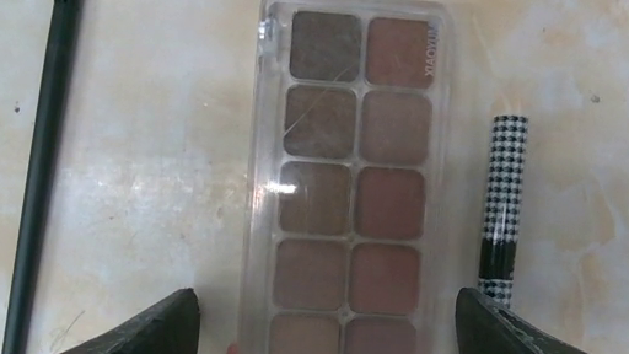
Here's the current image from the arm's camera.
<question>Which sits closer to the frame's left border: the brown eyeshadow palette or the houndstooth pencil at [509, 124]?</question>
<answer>the brown eyeshadow palette</answer>
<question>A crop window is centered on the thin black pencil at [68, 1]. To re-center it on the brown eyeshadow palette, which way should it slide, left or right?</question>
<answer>right</answer>
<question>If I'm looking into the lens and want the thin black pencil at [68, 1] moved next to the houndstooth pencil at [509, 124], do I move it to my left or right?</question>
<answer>left</answer>
